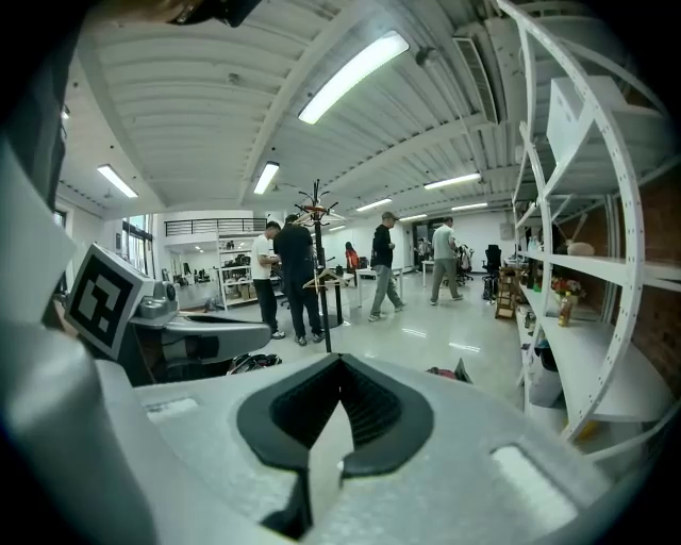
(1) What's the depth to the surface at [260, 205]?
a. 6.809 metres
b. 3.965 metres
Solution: b
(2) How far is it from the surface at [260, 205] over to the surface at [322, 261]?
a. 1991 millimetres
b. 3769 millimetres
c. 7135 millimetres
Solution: b
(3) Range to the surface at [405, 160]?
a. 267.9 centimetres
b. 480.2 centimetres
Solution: a
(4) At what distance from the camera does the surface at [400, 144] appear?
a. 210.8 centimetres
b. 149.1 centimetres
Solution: a
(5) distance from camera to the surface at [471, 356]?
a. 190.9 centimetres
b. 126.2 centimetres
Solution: b
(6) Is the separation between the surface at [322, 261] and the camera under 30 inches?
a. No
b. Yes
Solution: a
